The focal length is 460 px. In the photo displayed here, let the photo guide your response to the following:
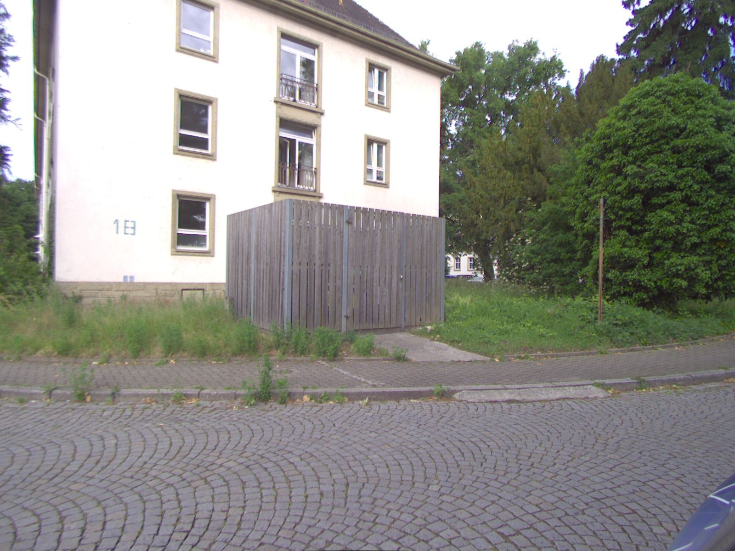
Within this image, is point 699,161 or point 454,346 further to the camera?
point 699,161

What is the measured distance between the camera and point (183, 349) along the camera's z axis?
7.41m

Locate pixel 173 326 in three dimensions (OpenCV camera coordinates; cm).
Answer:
(-320, 80, 745)

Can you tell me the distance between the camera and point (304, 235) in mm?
8479

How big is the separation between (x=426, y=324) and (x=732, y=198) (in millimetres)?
8623

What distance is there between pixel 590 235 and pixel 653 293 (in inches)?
105

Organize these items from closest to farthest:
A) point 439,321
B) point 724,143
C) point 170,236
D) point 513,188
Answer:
point 439,321 → point 724,143 → point 170,236 → point 513,188

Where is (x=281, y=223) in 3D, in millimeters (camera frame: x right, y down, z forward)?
(-1611, -929, 8507)

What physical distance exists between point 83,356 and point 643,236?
45.1 feet

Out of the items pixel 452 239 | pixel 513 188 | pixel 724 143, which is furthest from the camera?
pixel 452 239

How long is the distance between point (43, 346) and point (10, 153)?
12.9 m

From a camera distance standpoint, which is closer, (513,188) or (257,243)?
(257,243)

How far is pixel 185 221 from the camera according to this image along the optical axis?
1939 cm

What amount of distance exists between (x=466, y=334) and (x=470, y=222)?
1720cm

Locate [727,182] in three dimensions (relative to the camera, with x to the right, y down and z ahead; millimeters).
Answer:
(9143, -2291, 11777)

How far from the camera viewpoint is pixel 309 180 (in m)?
21.0

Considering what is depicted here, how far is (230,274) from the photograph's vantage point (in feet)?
35.1

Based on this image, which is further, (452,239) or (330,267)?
(452,239)

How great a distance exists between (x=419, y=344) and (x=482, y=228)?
1664 centimetres

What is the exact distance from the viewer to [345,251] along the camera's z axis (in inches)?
355

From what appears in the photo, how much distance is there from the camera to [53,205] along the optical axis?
14.3 metres

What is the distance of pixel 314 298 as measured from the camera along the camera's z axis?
28.3ft

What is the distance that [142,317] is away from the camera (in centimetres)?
778
